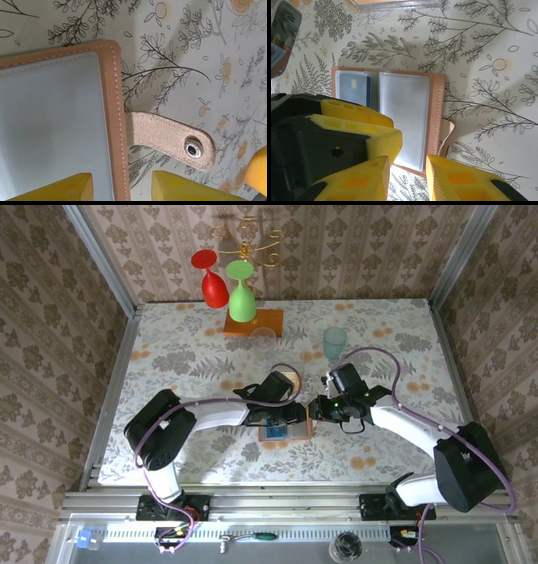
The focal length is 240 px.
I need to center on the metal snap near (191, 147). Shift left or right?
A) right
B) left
A) right
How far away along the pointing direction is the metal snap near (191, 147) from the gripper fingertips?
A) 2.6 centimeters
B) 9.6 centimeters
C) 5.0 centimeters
A) 2.6 centimeters
